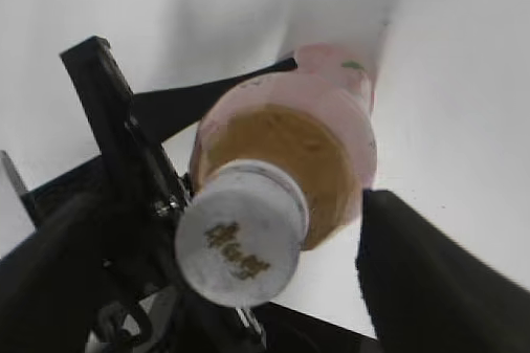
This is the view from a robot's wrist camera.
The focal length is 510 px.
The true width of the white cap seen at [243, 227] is 28 mm.
